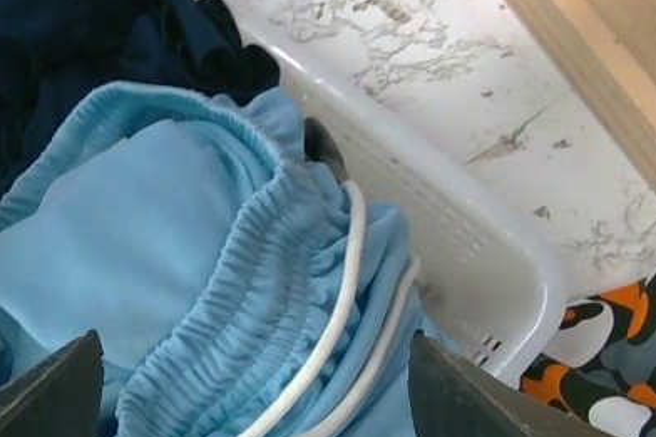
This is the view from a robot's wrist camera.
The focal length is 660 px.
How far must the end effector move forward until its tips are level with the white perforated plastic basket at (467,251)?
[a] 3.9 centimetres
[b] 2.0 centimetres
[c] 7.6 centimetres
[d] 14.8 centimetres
[d] 14.8 centimetres
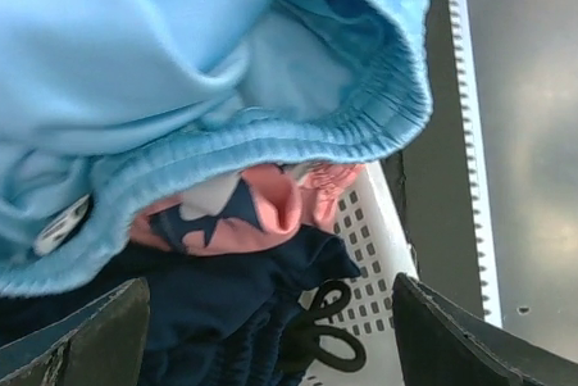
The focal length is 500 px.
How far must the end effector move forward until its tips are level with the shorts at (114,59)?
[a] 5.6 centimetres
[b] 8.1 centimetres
[a] 5.6 centimetres
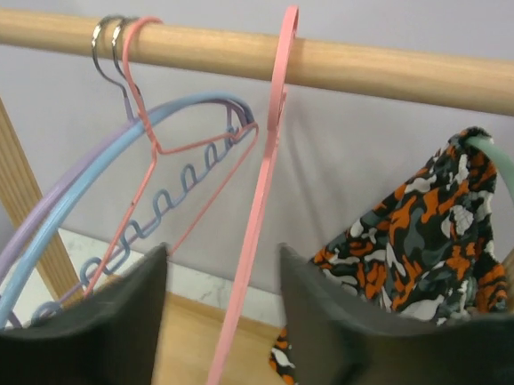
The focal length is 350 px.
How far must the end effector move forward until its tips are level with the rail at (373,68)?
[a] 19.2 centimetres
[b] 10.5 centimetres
[b] 10.5 centimetres
